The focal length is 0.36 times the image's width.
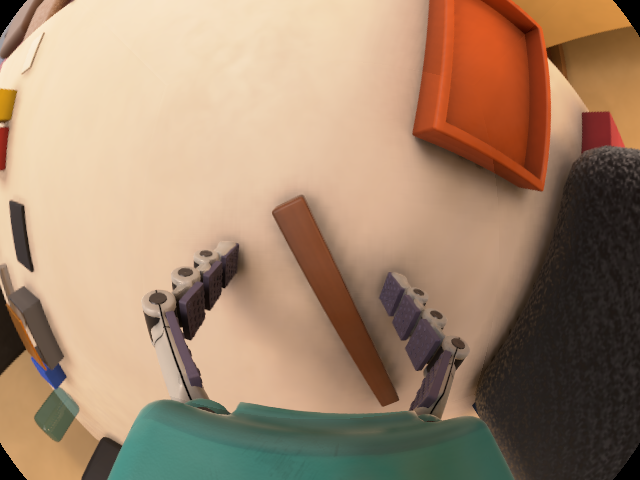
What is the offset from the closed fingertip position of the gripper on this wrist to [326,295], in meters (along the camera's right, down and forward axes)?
(0.009, 0.010, -0.007)

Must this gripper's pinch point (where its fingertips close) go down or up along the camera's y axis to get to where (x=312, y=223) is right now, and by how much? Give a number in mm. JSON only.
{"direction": "up", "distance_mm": 34}

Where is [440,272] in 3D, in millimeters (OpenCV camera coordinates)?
(95, 26, 162)

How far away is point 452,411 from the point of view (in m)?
0.242

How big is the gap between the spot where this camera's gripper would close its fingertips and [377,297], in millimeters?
54

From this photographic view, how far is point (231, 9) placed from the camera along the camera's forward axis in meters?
0.095

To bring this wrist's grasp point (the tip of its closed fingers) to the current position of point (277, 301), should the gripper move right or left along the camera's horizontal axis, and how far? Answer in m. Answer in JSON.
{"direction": "left", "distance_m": 0.026}

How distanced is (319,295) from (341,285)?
1.5 centimetres

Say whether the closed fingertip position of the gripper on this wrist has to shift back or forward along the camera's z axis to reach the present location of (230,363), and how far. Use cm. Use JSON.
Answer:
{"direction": "forward", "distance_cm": 3.0}

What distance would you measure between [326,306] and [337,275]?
0.023m

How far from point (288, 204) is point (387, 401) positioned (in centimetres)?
20.9

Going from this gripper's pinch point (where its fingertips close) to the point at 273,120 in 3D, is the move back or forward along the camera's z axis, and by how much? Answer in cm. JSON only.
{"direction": "back", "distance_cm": 2.3}

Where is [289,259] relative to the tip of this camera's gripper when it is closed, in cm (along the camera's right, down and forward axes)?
(-1.6, -1.1, 0.4)

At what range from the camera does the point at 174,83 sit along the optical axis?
110 millimetres

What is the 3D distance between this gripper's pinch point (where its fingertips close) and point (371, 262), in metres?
0.042

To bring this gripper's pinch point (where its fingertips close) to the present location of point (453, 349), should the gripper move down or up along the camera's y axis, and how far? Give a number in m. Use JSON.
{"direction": "down", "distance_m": 0.024}

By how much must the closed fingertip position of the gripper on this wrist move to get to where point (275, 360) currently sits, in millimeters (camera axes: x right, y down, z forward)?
(-34, 81, 30)

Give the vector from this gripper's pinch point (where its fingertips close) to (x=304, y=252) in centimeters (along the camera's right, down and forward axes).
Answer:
(-0.4, -1.7, -1.6)

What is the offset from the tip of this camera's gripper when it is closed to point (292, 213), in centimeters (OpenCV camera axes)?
(-1.1, -3.9, -2.3)

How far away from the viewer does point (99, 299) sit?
0.153 metres
